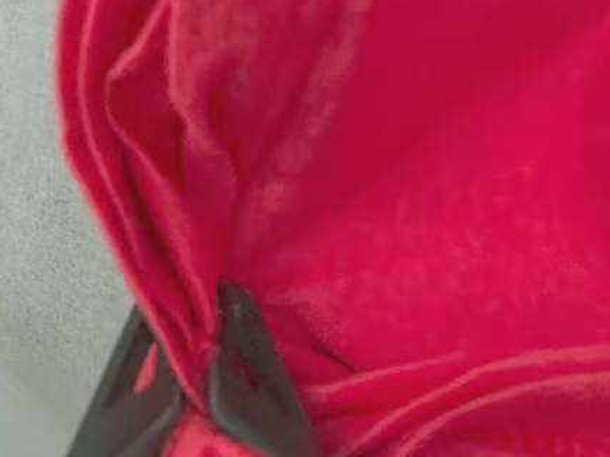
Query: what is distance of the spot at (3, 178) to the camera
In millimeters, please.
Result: 357 mm
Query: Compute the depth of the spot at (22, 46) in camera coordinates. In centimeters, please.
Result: 36.7 cm
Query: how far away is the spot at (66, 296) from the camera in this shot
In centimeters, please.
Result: 30.0 cm
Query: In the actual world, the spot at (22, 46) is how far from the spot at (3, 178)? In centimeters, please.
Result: 7.5 cm
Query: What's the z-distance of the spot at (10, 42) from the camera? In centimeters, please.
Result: 38.0 cm
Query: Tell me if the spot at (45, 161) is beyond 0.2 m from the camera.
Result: yes
